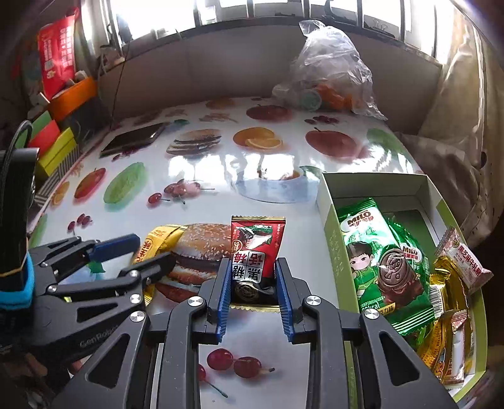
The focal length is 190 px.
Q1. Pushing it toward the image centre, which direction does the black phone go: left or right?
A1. right

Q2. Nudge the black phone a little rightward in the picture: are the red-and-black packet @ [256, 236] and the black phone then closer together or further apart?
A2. closer together

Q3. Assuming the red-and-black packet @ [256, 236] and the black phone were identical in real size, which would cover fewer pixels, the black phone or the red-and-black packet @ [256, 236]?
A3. the black phone

